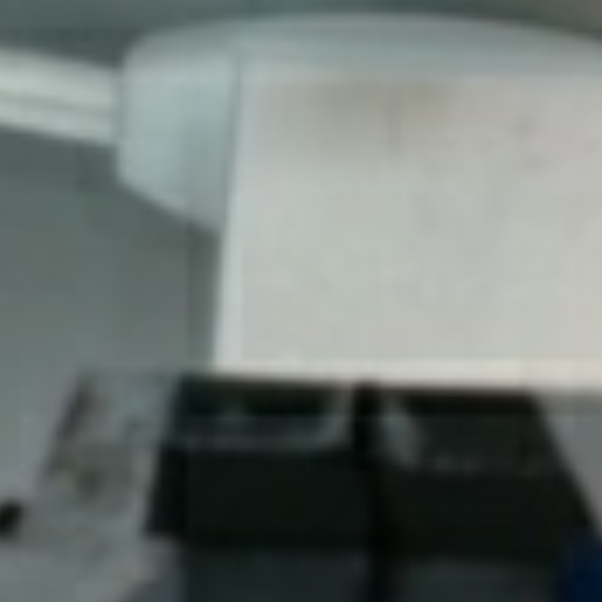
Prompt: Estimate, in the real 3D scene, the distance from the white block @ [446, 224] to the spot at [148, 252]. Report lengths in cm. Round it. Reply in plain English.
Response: The spot at [148, 252] lies at a distance from the white block @ [446, 224] of about 4 centimeters.

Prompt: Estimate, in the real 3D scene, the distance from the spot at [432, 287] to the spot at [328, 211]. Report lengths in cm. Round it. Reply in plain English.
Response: The spot at [328, 211] lies at a distance from the spot at [432, 287] of about 1 centimeter.

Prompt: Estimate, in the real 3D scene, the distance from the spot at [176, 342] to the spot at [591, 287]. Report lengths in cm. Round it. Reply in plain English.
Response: The spot at [591, 287] lies at a distance from the spot at [176, 342] of about 5 centimeters.

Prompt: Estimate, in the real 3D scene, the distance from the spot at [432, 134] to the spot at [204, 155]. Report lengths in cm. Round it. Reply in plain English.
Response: The spot at [204, 155] lies at a distance from the spot at [432, 134] of about 2 centimeters.

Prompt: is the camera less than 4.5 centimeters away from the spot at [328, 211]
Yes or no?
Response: no

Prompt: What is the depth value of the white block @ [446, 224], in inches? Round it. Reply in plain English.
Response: From where the picture was taken, the white block @ [446, 224] is about 3 inches away.

